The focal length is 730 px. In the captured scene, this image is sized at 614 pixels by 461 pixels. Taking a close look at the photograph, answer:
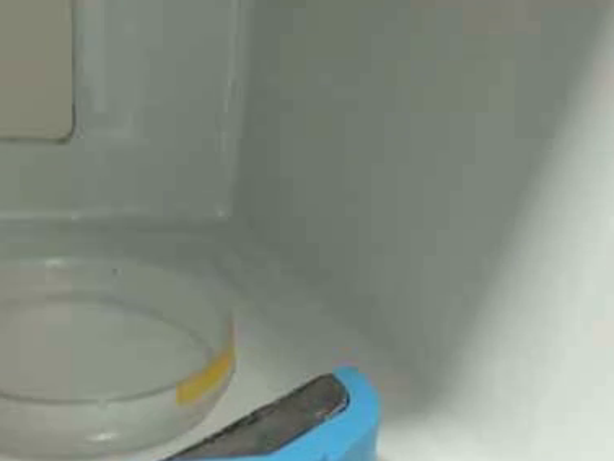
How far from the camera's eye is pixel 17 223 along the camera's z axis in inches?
13.37

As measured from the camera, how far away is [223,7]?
340mm

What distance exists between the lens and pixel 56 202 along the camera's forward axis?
0.345 metres

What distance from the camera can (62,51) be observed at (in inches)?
12.79

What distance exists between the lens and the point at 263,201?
0.345 m

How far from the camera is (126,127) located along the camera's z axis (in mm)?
344

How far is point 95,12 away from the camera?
1.066ft

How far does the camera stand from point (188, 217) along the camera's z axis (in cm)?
36.7
